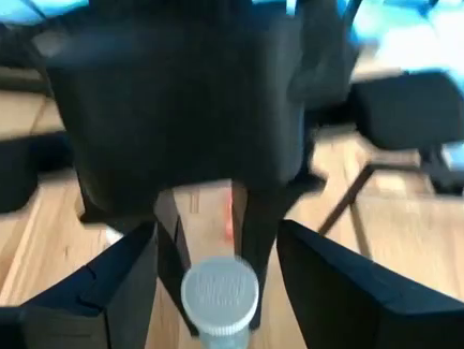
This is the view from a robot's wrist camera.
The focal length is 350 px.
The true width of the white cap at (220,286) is three centimetres.
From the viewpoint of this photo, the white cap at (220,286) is twelve centimetres away.
